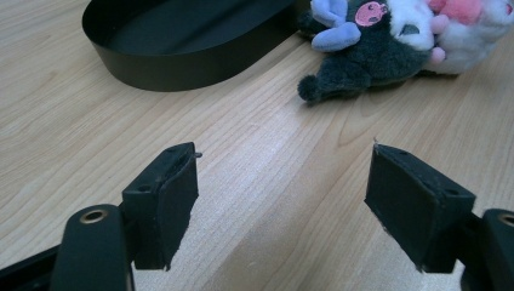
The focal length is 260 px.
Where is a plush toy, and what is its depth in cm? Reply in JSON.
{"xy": [373, 34], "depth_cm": 15.6}
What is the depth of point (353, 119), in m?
0.170
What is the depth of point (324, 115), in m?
0.173
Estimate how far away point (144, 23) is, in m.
0.249
